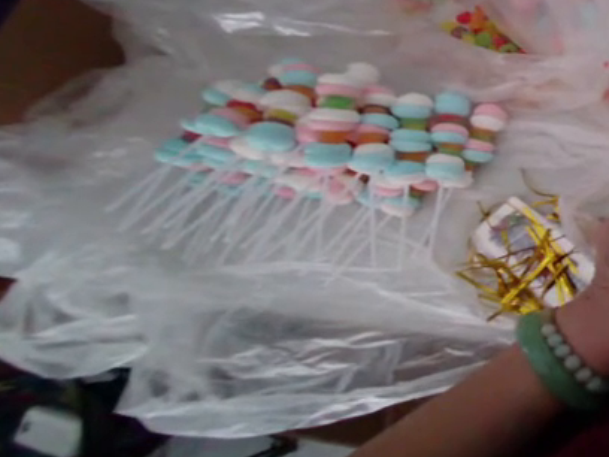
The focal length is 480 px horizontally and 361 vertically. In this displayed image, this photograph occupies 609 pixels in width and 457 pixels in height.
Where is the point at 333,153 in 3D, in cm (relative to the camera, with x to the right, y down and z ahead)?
(0.9, -6.6, 39.1)

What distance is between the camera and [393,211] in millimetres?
437

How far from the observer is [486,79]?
35.4 centimetres

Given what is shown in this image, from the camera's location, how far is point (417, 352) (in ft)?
1.245

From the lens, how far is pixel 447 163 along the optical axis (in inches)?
15.14

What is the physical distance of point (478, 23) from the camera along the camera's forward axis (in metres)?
0.408

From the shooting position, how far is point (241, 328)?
0.464m

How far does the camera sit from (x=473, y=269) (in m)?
0.399

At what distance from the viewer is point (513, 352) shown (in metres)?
0.300

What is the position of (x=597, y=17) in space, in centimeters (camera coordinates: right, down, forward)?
(17.8, -20.1, 29.6)

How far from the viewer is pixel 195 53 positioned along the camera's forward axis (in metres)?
0.469
